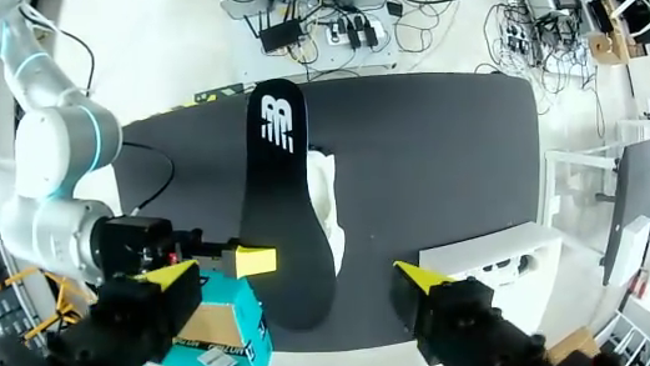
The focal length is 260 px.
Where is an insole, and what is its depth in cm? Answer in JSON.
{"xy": [283, 205], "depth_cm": 24.6}
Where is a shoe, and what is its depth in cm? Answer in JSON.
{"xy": [323, 197], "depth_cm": 49.2}
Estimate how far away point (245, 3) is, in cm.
95.7
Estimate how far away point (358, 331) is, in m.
0.606
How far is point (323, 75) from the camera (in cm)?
118.9
